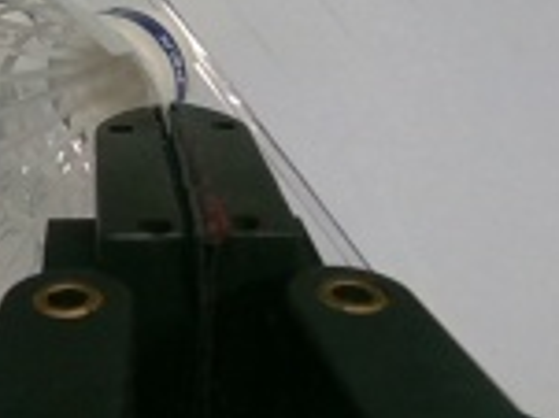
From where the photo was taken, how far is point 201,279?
0.090 m

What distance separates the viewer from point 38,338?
2.85 inches

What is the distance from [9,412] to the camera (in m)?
0.062

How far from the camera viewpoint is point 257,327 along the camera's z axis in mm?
92
